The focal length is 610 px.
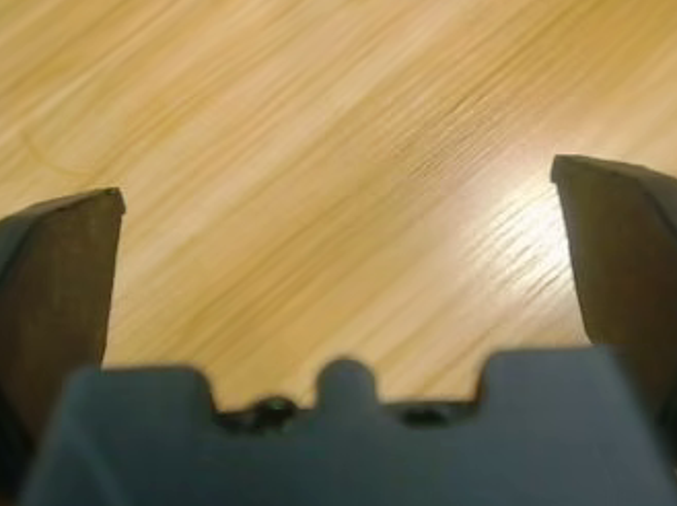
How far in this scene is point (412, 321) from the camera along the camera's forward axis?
0.266 m

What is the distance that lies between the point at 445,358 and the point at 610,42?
0.169 m

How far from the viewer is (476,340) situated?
266 millimetres

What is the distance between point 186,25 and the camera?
0.284 meters

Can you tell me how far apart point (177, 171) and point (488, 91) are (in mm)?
148

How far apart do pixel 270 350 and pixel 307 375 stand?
1.9 centimetres

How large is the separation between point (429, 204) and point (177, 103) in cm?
12.4

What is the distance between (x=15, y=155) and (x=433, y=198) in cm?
18.9

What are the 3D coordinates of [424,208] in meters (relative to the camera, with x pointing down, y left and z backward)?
(-0.020, -0.039, -0.274)

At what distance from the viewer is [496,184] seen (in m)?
0.276

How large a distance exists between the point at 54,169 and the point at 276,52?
0.114 metres

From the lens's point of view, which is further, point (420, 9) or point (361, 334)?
point (420, 9)

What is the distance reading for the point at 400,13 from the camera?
28.7cm

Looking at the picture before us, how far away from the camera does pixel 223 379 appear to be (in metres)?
0.261

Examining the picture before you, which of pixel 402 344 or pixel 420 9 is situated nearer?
pixel 402 344

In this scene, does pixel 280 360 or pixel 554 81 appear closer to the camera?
pixel 280 360

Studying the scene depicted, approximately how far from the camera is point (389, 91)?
0.923 ft

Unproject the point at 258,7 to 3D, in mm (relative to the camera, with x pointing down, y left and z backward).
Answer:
(-117, 38, -286)

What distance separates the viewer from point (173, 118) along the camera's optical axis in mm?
278

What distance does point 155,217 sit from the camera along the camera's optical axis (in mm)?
271

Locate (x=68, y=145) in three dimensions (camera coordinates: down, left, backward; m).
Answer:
(-0.049, 0.122, -0.275)
